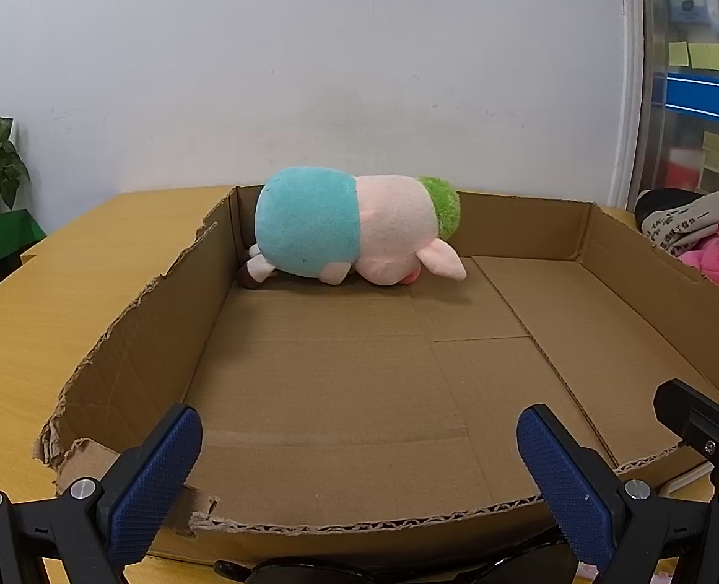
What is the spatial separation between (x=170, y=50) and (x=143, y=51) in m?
0.070

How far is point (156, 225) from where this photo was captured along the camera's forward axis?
53.6cm

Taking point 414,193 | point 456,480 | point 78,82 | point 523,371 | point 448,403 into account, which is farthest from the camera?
point 78,82

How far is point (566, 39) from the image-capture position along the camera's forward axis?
68.8 cm

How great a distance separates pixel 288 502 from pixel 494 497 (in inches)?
3.98

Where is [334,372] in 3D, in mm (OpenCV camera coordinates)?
(-17, 53, 246)

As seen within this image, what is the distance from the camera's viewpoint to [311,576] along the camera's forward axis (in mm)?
96

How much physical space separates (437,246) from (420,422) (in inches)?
6.50

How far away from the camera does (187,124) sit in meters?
0.732

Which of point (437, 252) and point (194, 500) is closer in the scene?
point (194, 500)

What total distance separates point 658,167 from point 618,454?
3.425 feet

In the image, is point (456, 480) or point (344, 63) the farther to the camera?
point (344, 63)

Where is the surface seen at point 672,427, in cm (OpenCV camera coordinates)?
(12.2, 5.2, 10.4)

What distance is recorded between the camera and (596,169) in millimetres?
854

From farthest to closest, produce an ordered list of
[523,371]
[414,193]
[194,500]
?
[414,193], [523,371], [194,500]

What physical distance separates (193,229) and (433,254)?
0.366 meters

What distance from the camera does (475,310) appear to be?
330 millimetres

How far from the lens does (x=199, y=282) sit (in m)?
0.259

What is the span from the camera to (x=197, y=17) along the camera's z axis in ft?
2.020

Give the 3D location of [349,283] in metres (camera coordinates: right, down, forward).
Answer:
(-0.009, -0.008, 0.358)

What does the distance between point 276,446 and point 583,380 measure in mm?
217

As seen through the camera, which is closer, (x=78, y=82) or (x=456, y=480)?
(x=456, y=480)

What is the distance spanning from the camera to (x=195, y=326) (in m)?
0.246
